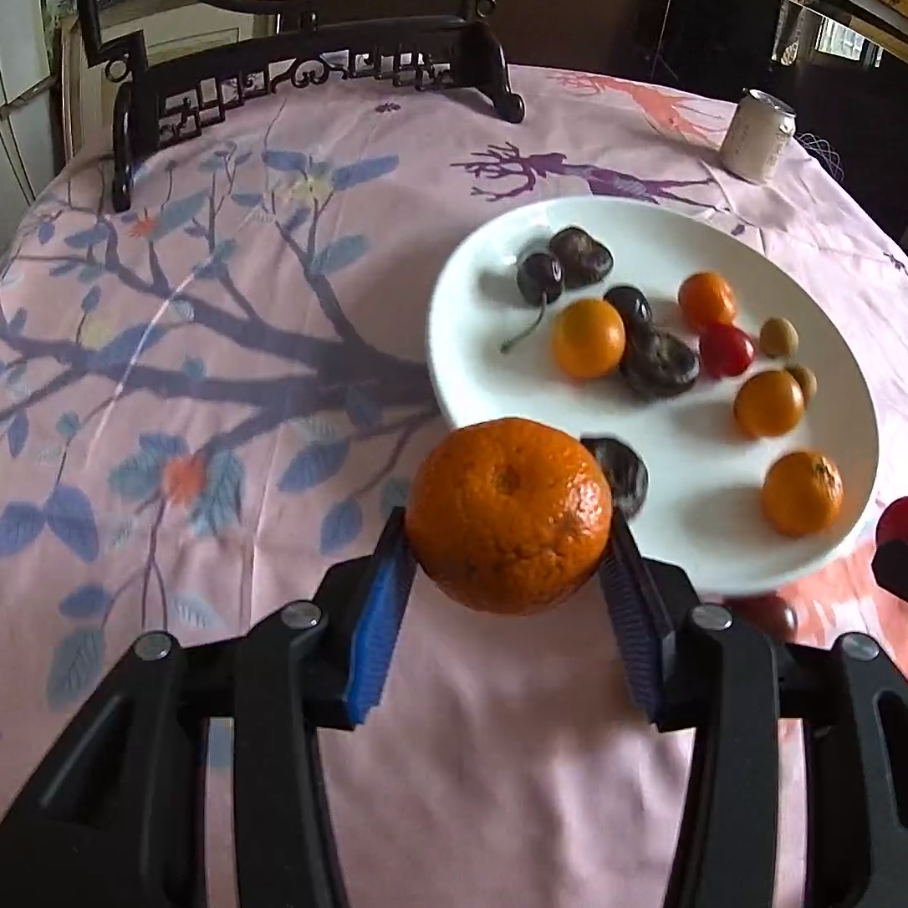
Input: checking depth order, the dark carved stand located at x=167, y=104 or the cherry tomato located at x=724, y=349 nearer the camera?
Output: Of the two, the dark carved stand located at x=167, y=104 and the cherry tomato located at x=724, y=349, the one nearest the camera is the cherry tomato.
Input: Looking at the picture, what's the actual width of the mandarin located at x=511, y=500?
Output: Width-wise, the mandarin located at x=511, y=500 comes in at 4.2 centimeters.
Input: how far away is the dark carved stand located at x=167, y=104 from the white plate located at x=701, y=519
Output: The distance from the white plate located at x=701, y=519 to the dark carved stand located at x=167, y=104 is 51.8 centimeters.
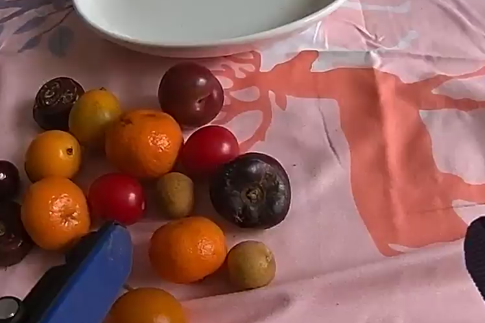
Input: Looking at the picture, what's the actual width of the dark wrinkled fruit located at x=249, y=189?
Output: Width-wise, the dark wrinkled fruit located at x=249, y=189 comes in at 4.2 centimeters.
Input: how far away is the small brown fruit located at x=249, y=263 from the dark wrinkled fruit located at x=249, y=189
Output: The distance from the dark wrinkled fruit located at x=249, y=189 to the small brown fruit located at x=249, y=263 is 3.8 centimeters.
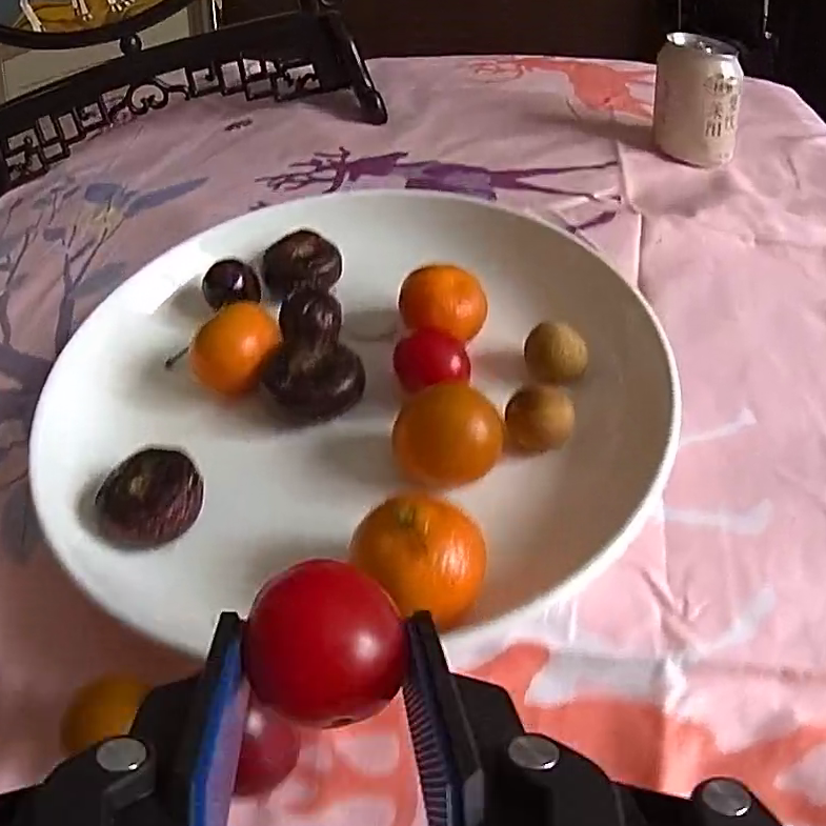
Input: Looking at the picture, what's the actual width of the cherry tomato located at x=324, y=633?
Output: Width-wise, the cherry tomato located at x=324, y=633 comes in at 2.9 centimeters.
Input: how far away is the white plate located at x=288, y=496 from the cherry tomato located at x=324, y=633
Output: The distance from the cherry tomato located at x=324, y=633 to the white plate located at x=288, y=496 is 13.5 centimeters.
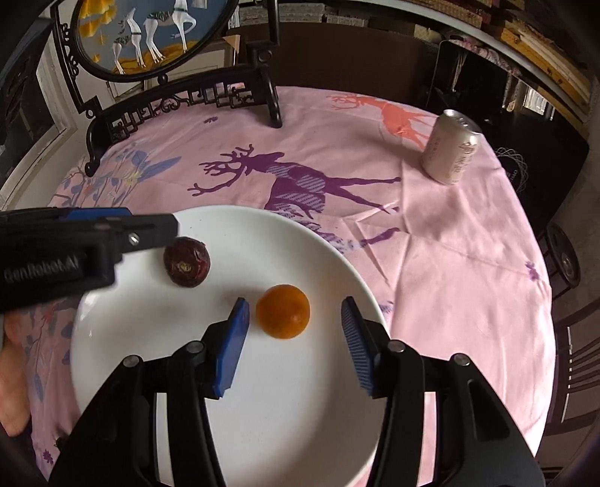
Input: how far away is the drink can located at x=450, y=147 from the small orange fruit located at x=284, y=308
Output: The distance from the small orange fruit located at x=284, y=308 to the drink can located at x=450, y=147 is 25.5 centimeters.
